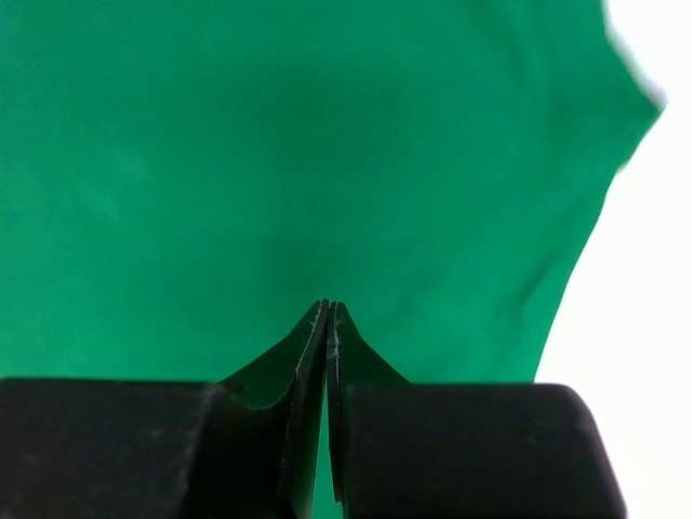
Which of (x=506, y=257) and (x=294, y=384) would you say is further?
(x=506, y=257)

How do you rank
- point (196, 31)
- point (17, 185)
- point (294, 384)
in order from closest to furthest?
point (294, 384)
point (196, 31)
point (17, 185)

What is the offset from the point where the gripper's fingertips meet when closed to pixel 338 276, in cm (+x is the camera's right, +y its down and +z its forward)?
(0.3, -1.2, 3.9)

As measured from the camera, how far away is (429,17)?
0.15 m

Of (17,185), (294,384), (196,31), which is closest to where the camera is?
(294,384)

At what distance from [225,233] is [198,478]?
0.16 meters

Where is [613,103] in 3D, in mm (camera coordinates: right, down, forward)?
(104, -63, 163)

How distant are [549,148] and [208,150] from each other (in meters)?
0.14

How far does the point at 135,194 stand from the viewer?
0.17 m

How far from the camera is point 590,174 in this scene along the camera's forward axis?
0.17 m

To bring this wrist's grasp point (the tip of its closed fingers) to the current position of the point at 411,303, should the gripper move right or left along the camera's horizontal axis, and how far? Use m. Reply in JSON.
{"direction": "right", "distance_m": 0.036}

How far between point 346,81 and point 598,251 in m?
0.13

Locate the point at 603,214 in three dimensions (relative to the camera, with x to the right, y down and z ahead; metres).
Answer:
(0.110, -0.022, 0.180)

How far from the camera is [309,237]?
182mm

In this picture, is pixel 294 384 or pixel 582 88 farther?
pixel 582 88

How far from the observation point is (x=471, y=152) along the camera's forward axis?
16.8 centimetres

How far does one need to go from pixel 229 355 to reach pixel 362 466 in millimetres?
184

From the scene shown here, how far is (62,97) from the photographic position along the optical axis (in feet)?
0.53

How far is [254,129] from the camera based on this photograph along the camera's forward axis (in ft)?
0.54

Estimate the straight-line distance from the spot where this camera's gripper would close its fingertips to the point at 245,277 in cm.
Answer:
5.6

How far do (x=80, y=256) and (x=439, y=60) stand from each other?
170mm

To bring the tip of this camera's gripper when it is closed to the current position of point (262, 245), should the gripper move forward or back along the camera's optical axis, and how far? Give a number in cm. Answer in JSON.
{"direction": "forward", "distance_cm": 3.4}

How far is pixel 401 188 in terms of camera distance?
0.17 metres

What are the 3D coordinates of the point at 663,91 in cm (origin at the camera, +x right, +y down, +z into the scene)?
(12.3, -6.8, 16.3)

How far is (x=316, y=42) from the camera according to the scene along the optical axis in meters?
0.15

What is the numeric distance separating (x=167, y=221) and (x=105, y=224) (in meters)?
0.03
